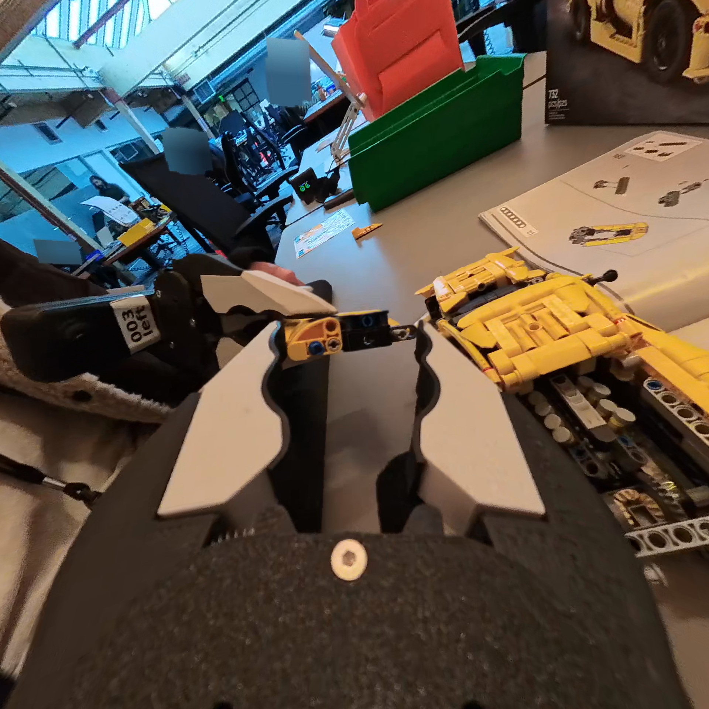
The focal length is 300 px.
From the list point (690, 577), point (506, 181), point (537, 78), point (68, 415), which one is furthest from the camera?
point (537, 78)

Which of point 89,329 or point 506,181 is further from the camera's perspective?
point 506,181

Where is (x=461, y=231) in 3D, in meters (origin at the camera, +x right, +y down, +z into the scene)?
(0.139, -0.160, 0.386)

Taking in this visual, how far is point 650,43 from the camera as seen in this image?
1.018ft

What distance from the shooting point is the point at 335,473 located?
0.237 metres

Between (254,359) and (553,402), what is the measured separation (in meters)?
0.159

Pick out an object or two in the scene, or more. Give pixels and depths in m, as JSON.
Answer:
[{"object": "yellow car model", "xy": [537, 330], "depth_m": 0.160}, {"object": "table", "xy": [383, 261], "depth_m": 0.427}]

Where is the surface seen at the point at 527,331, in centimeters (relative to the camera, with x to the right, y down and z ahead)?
(9.5, -1.2, 16.3)

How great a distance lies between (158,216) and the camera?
10.422 ft

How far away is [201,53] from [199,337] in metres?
7.257

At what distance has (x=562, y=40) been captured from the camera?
387 millimetres

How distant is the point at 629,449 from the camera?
137mm

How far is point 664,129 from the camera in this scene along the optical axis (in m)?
0.332

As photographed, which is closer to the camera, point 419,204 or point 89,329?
point 89,329

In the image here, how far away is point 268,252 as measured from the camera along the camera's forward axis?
104.1 cm

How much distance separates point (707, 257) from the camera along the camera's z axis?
0.185m

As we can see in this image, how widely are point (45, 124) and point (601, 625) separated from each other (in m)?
8.016

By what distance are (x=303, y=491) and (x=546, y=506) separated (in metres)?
0.192
